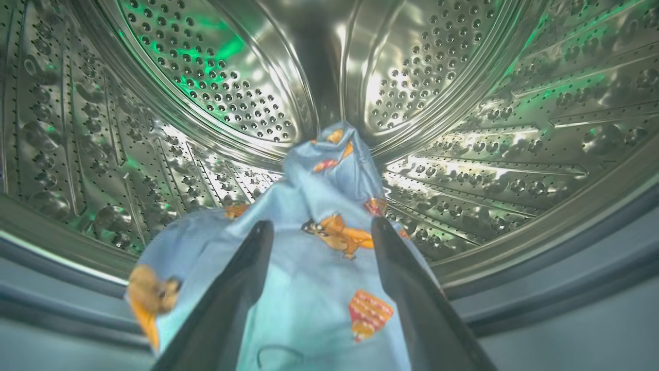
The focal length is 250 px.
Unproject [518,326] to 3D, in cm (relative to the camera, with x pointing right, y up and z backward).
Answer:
(9.3, -7.2, -12.0)

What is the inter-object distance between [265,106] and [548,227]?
0.353 m

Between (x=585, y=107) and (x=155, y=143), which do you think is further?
(x=155, y=143)

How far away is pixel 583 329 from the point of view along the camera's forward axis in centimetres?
10.0

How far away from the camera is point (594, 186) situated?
0.121 metres

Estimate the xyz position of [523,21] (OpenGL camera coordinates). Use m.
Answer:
(0.222, 0.176, -0.276)

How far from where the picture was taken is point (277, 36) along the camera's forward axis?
30.7cm

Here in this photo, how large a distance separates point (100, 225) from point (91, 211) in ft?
0.054

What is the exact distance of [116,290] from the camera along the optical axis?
0.460 feet

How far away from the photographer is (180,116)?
37.4 centimetres

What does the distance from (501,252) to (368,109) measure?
0.273 meters

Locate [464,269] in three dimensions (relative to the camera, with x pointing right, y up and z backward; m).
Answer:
(0.085, -0.057, -0.156)

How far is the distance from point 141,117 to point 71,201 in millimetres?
142

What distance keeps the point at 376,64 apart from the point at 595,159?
24.2 cm

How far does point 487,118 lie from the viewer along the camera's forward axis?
12.13 inches

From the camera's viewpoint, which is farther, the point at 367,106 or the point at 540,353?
the point at 367,106

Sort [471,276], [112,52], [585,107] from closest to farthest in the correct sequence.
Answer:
[471,276], [585,107], [112,52]

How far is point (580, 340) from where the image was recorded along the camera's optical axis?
0.325 ft

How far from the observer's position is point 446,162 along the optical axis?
1.095 feet

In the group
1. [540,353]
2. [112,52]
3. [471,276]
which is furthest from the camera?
[112,52]

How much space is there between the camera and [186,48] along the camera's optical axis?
1.079 ft

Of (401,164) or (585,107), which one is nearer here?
(585,107)

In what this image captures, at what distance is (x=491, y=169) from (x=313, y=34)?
256 mm
